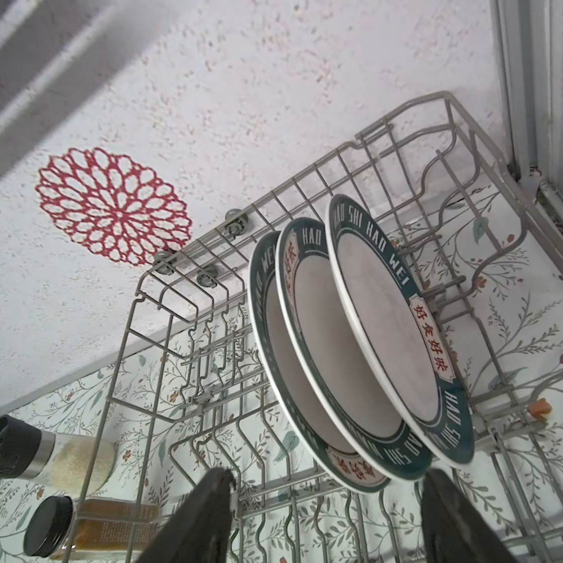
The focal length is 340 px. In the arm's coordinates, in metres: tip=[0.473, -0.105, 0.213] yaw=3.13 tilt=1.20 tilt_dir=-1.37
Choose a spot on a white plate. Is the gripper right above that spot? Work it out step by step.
White plate: at (304, 238)
Where the gripper would land: (462, 543)
Gap right in the image ≈ -0.037 m
Gap up in the image ≈ 0.157 m
Image right, in the arm's axes = (cos(yaw), sin(yaw)) = (cos(3.13), sin(3.13)) = (-1.000, 0.012)
Image up, in the arm's axes = (-sin(yaw), cos(yaw)) = (-0.012, -1.000)
Move = gap right × image right + gap up × image up = -0.037 × (-1.000, 0.012) + 0.157 × (-0.012, -1.000) = (0.035, -0.157) m
Goal = tip + move = (0.473, -0.105) + (0.035, -0.157) = (0.508, -0.262) m
Distance to move = √(0.035² + (-0.157)²) = 0.161 m
Lined up (within 0.02 m)? 0.161 ≥ 0.02, so no
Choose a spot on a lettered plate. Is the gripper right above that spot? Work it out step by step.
Lettered plate: at (428, 386)
Where the gripper would land: (462, 543)
Gap right in the image ≈ 0.011 m (measured parallel to the ground, though from here the point appears left of the landing spot)
Gap up in the image ≈ 0.075 m
Image right, in the arm's axes = (cos(yaw), sin(yaw)) = (cos(3.13), sin(3.13)) = (-1.000, 0.012)
Image up, in the arm's axes = (-sin(yaw), cos(yaw)) = (-0.012, -1.000)
Move = gap right × image right + gap up × image up = 0.011 × (-1.000, 0.012) + 0.075 × (-0.012, -1.000) = (-0.012, -0.075) m
Goal = tip + move = (0.473, -0.105) + (-0.012, -0.075) = (0.461, -0.180) m
Distance to move = √((-0.012)² + (-0.075)²) = 0.076 m
Lined up (within 0.02 m)? 0.076 ≥ 0.02, so no
